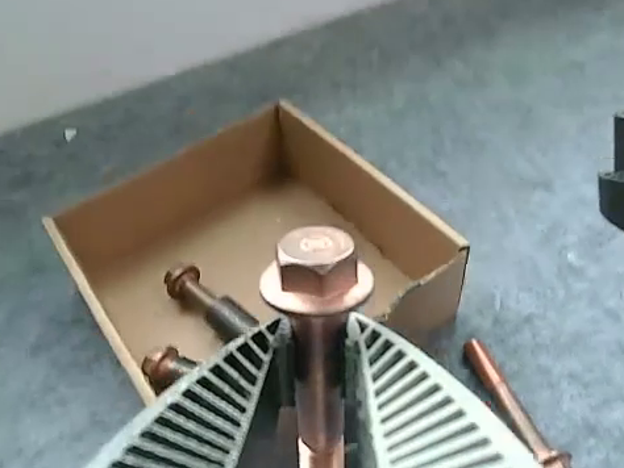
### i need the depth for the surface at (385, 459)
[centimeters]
8.8

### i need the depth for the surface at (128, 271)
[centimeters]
33.8

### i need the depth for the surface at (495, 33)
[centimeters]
48.6

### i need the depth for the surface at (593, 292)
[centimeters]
30.8

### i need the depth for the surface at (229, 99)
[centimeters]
45.0

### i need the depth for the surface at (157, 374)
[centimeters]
27.4

